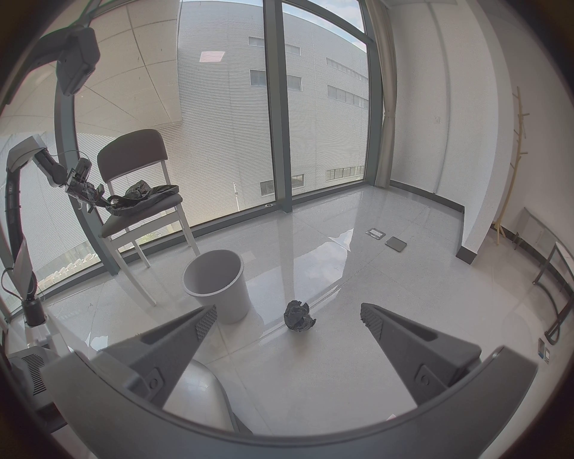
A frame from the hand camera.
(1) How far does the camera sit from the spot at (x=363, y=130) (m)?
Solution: 1.71 m
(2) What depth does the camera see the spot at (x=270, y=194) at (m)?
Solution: 1.39 m
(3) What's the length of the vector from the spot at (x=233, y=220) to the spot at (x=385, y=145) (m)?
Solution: 2.04 m
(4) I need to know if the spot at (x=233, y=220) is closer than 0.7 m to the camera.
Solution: No
